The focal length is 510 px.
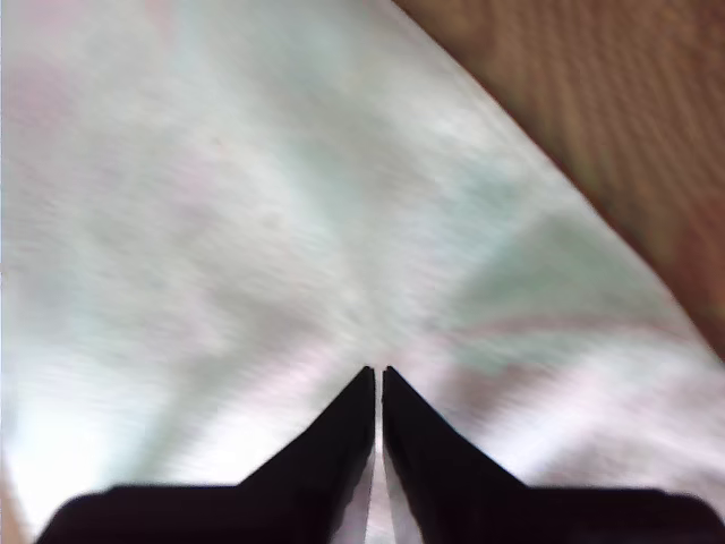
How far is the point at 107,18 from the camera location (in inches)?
7.88

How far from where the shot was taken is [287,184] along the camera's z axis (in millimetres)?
166

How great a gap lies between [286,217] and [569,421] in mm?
102

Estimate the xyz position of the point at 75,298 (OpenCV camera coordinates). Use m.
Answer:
(-0.116, 0.009, 0.204)

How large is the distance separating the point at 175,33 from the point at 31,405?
0.160 m

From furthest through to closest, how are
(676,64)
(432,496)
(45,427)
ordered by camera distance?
1. (45,427)
2. (676,64)
3. (432,496)

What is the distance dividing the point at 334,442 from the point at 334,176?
0.299 feet

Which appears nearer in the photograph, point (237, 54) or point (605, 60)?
point (605, 60)

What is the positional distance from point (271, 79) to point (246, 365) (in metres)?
0.094

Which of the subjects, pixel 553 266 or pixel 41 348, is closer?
pixel 553 266

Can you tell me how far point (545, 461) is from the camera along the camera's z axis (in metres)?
0.132

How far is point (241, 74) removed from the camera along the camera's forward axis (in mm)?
174

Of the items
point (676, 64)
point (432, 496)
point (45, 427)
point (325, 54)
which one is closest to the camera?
point (432, 496)

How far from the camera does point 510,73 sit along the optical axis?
0.453ft

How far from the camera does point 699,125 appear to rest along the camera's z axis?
0.120m

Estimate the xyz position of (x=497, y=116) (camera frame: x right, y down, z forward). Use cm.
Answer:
(3.5, -4.3, 13.9)

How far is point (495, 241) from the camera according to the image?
13.9cm

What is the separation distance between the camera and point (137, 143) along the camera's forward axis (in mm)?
192

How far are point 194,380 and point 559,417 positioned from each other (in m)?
0.119

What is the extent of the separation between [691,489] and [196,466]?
147mm

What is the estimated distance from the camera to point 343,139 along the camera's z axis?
158mm

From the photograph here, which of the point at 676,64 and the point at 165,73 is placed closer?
the point at 676,64

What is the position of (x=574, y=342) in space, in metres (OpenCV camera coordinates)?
(0.052, 0.017, 0.130)
